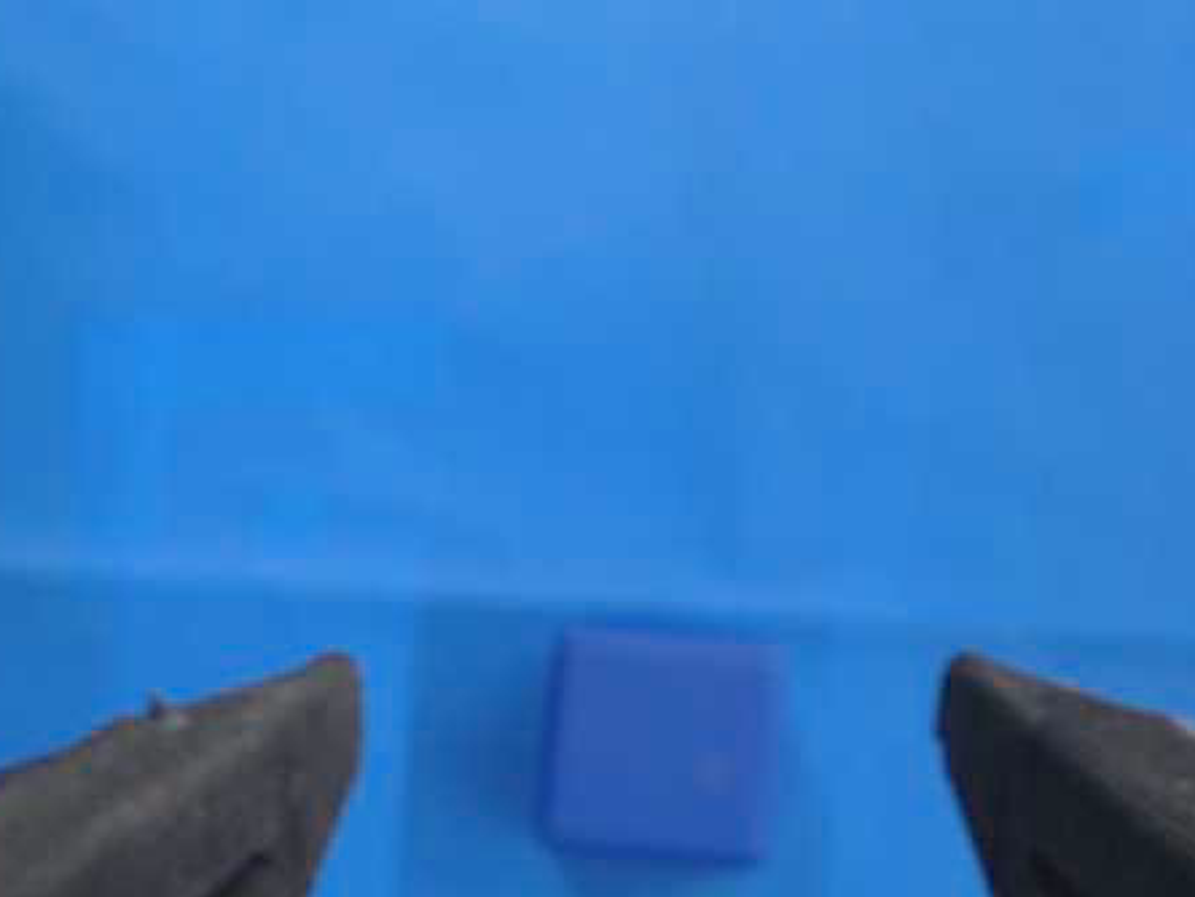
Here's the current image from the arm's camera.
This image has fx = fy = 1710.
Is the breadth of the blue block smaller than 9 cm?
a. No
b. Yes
b.
